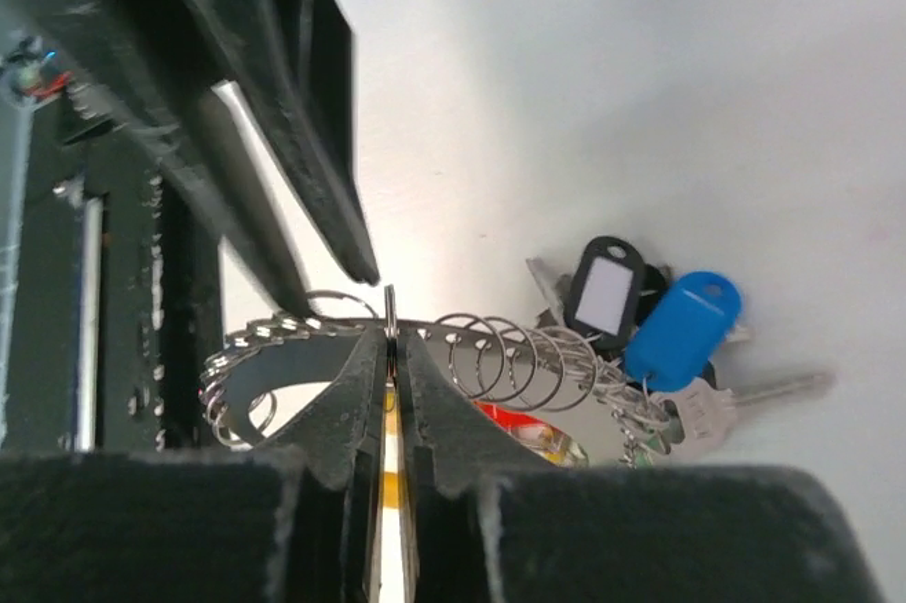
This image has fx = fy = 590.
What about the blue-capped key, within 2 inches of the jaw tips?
no
